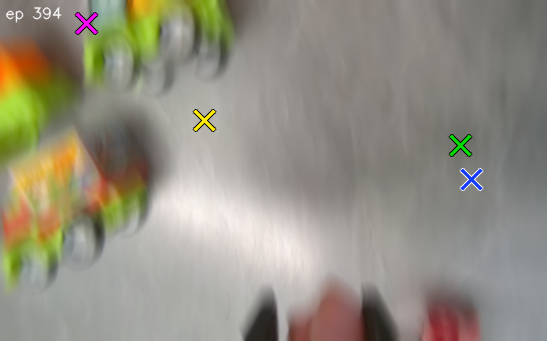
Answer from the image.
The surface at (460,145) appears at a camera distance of 134 mm.
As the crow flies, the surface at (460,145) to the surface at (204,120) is 113 mm.
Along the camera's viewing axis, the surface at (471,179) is 138 mm out.
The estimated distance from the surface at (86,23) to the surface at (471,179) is 174 mm.
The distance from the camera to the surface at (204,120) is 141 mm.
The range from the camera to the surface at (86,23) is 134 mm.
